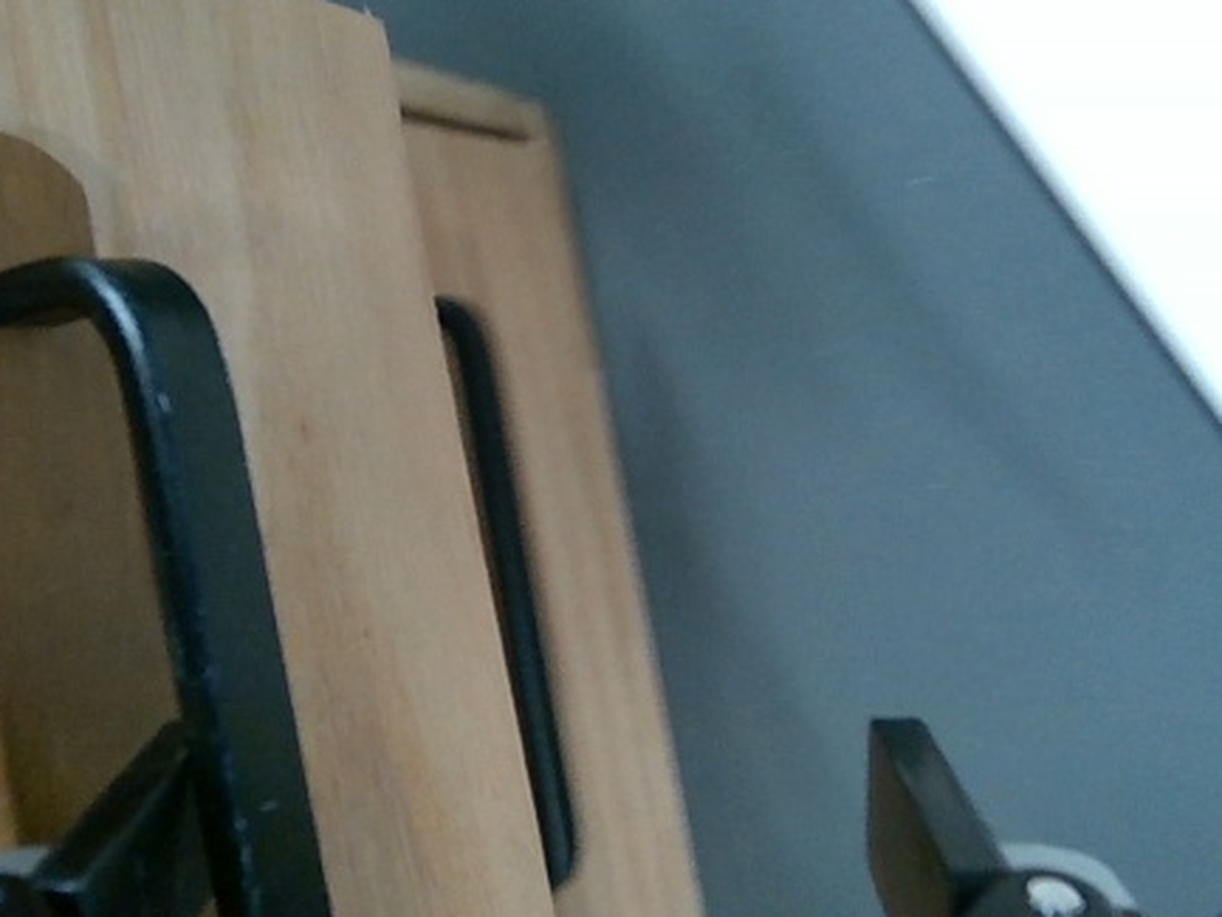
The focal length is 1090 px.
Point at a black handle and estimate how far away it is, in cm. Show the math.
Location: (500, 506)
Opposite edges: (458, 299), (570, 872)
Size in the image = sqrt((570 - 458)^2 + (872 - 299)^2) = 584 px
Real size ≈ 16.5 cm
Distance = focal length * real size / size in the image = 1090 * 16.5 / 584 = 30.8 cm
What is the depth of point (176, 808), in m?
0.124
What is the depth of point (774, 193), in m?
0.380
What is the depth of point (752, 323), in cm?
38.8
